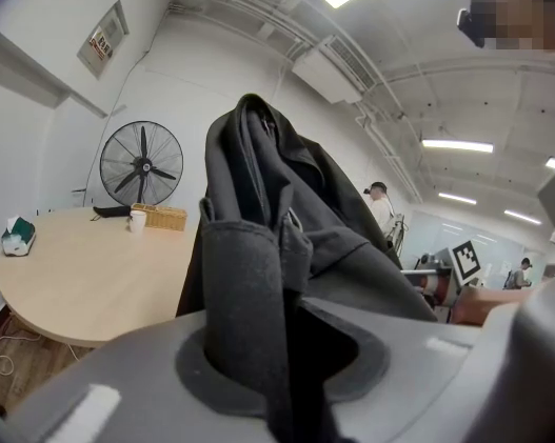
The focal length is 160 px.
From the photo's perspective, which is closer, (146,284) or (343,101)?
(146,284)

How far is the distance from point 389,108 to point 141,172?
3821 millimetres

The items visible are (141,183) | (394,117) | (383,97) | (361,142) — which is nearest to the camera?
(141,183)

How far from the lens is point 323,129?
98.30 inches

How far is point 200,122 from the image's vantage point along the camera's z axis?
5.155ft

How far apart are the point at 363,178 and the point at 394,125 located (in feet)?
4.469

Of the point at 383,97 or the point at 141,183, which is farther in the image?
the point at 383,97

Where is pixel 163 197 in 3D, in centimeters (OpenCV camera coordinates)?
(-114.7, -24.8, 138.4)

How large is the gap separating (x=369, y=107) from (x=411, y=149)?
2265mm

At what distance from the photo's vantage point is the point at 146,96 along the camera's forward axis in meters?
1.158

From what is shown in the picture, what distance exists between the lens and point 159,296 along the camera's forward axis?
359 millimetres

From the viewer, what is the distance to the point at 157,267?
18.19 inches

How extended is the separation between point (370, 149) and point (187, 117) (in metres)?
3.822

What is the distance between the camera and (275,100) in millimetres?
1943

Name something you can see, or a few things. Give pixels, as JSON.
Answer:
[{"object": "round wooden table", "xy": [92, 272]}]

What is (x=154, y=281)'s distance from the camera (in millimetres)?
401

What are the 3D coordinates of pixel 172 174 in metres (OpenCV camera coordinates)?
(-1.047, -0.477, 1.370)

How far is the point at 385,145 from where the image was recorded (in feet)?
8.762
